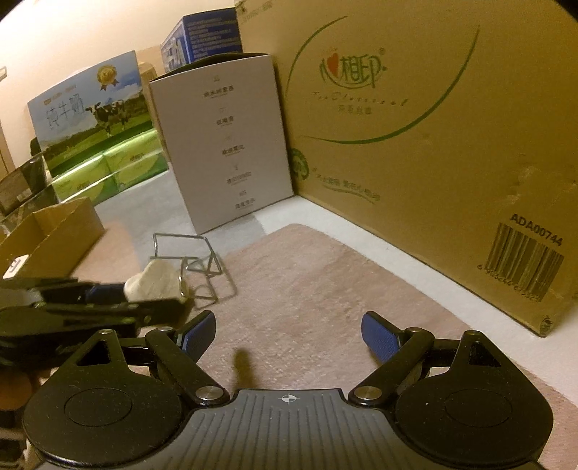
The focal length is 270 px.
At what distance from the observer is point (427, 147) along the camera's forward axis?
0.522ft

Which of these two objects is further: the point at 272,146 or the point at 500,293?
the point at 272,146

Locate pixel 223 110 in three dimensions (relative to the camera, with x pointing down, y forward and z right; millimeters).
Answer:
(-142, 243, -67)

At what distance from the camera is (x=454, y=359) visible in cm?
6.5

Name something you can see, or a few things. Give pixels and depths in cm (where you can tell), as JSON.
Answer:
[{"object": "open cardboard box", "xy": [51, 235]}, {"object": "wire stand", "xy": [197, 266]}, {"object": "pink mat", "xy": [325, 289], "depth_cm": 21.1}, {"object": "adapter", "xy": [155, 282], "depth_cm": 18.7}]

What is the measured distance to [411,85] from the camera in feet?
0.466

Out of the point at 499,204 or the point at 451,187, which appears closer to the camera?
the point at 499,204

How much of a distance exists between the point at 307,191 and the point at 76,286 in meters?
0.265

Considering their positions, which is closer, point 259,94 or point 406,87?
point 406,87

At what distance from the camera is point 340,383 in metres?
0.148

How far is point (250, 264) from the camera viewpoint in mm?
248

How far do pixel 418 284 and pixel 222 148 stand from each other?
0.229 meters

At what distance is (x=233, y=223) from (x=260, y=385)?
199 mm

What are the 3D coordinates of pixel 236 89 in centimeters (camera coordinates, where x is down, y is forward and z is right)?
(-16.4, 23.7, -5.4)

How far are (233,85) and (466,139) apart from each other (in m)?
0.219

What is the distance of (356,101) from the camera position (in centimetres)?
18.9

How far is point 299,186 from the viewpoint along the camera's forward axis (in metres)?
0.329

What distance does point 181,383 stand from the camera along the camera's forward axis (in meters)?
0.060
